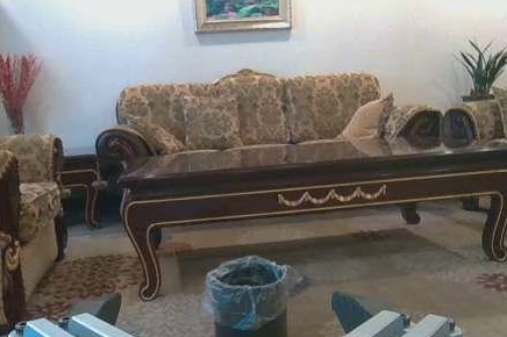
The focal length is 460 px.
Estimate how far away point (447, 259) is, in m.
2.066
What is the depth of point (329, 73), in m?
3.861
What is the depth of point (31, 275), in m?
1.890
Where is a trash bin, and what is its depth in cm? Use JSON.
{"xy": [248, 293], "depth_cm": 120.6}
